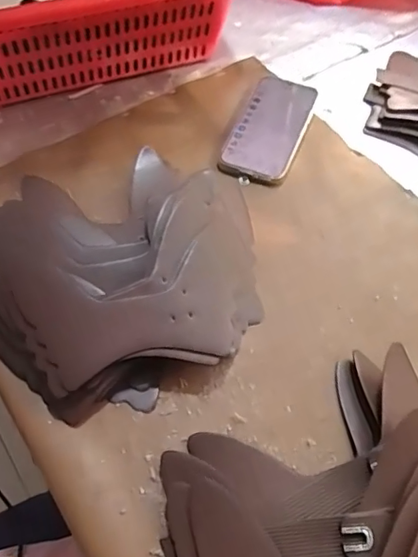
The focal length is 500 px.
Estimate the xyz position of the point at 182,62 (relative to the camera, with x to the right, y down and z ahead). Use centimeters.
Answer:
(-3.5, -26.1, 65.7)

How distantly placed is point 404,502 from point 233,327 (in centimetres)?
18.1

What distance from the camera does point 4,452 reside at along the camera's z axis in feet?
4.24

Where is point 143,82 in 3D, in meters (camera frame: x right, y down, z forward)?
(-0.083, -0.234, 0.647)

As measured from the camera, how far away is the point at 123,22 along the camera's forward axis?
57.1 cm

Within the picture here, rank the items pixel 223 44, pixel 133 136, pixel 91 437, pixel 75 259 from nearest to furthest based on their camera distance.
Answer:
pixel 91 437
pixel 75 259
pixel 133 136
pixel 223 44

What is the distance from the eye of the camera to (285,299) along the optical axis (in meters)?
0.48

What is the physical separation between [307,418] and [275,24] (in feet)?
1.80

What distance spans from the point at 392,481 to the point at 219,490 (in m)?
0.12

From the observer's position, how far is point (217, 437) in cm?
38.9

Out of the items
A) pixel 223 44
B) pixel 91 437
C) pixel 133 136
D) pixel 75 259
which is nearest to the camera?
pixel 91 437

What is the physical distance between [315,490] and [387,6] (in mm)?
696

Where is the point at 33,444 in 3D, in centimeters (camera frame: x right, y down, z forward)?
(-14.3, 13.7, 38.7)

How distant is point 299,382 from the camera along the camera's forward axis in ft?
1.42

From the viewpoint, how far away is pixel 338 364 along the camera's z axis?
44.3 centimetres

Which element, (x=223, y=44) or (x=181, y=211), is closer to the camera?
(x=181, y=211)

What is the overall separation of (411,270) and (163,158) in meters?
0.28

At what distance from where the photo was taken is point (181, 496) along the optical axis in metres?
0.35

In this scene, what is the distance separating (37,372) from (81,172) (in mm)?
243

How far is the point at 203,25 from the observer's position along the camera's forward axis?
2.039ft

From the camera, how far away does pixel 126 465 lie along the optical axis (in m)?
0.38

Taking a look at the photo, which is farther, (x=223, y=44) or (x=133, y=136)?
(x=223, y=44)
